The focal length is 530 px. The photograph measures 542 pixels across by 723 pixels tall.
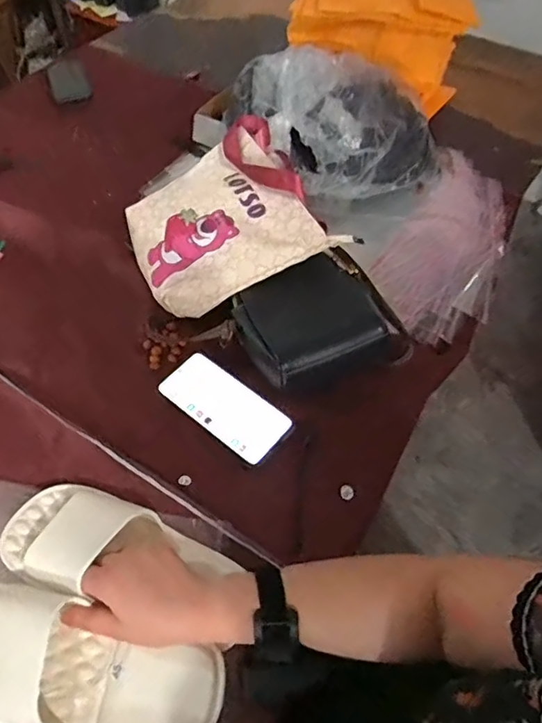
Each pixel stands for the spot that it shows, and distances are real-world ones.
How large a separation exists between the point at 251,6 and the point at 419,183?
1115 mm

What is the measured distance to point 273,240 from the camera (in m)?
0.679

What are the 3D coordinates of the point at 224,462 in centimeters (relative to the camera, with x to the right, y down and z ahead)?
(-5.3, 11.4, 59.7)

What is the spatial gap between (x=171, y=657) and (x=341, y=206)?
2.190ft

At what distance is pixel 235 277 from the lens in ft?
2.182

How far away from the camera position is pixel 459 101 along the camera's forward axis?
1.184 m

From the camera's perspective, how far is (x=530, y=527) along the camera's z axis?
1.309m

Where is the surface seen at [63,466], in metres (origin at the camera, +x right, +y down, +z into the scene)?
(-0.234, 0.118, 0.595)

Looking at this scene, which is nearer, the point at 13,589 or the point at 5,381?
the point at 13,589

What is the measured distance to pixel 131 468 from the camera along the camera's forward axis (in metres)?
0.579

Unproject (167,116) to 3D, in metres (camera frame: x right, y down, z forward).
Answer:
(-0.196, -0.466, 1.004)

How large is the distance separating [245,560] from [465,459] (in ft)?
3.435

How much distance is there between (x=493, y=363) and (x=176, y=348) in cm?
116.1

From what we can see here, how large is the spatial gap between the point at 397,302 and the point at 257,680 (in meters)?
0.510

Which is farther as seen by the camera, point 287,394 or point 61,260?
point 61,260

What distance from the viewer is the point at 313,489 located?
57.5cm

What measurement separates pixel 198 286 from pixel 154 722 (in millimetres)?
449

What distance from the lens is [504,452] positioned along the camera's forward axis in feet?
4.697

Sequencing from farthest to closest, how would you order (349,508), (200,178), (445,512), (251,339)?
(445,512)
(200,178)
(251,339)
(349,508)

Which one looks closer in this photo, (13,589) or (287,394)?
(13,589)

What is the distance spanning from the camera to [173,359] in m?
0.675

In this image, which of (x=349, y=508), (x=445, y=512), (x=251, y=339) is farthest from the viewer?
(x=445, y=512)

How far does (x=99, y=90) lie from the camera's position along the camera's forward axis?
3.602ft
